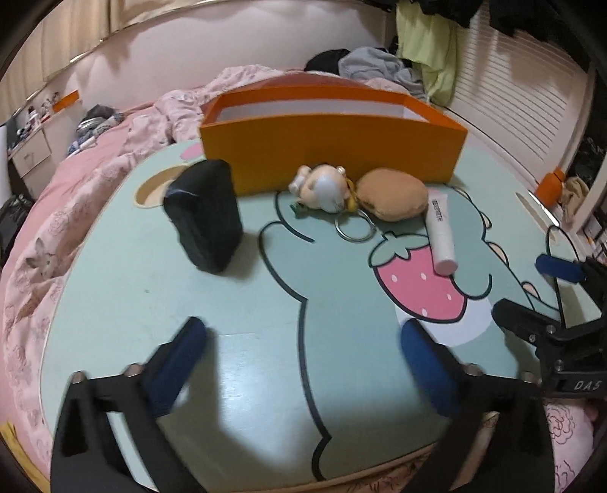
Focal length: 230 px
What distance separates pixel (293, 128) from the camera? 14.6 centimeters or so.
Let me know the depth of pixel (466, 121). 62.5 centimeters, roughly.
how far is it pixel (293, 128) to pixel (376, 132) Straight line: 6.3 centimeters.
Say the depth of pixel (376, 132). Pixel (376, 132) sits about 15.4 centimeters away.
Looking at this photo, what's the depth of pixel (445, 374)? Roughly 6.4 centimeters.
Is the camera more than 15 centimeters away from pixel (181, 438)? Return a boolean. false
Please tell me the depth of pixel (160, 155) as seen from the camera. I'd estimate 25.7 centimeters.
